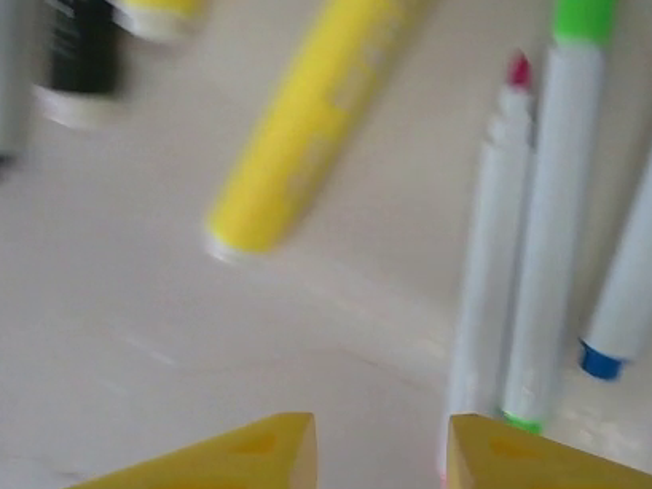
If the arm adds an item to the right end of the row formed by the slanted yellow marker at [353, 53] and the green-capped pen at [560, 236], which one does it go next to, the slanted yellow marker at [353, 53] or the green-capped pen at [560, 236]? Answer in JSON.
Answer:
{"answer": "the green-capped pen"}
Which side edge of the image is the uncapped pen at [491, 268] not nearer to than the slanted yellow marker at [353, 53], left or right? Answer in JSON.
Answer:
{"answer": "left"}
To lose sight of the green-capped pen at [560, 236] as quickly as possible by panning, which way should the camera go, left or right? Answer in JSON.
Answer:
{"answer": "left"}
